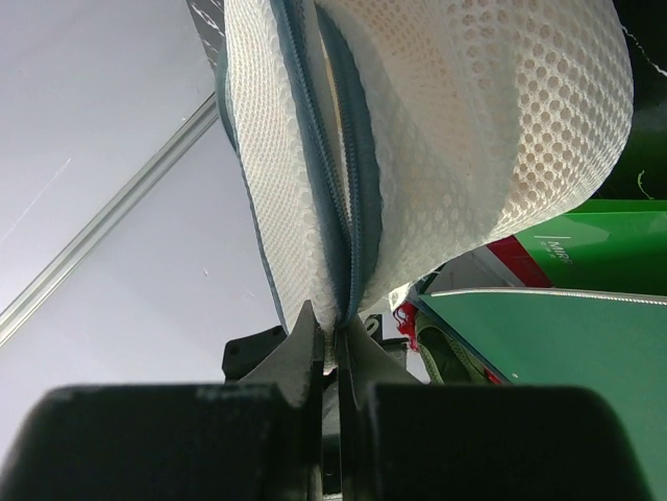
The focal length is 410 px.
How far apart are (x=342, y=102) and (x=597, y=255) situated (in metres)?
0.163

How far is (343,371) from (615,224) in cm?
15.7

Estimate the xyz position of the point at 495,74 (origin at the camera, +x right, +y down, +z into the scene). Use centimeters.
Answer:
(4.7, -5.4, 12.2)

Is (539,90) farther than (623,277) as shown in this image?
No

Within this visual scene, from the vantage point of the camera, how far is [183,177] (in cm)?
75.7

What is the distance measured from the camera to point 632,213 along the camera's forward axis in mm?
167

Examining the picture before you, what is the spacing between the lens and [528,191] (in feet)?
0.444

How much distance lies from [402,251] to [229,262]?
0.696 m

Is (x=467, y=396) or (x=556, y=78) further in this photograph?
(x=556, y=78)

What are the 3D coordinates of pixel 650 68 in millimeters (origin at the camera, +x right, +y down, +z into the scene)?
(107, -64, 138)

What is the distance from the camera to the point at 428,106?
0.121 meters

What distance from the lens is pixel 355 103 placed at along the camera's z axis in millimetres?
108

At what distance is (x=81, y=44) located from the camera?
0.400m

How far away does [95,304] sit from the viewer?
746 millimetres

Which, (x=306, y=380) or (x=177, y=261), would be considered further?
(x=177, y=261)

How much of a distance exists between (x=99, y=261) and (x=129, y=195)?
0.441 feet

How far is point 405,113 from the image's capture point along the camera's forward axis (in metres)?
0.116
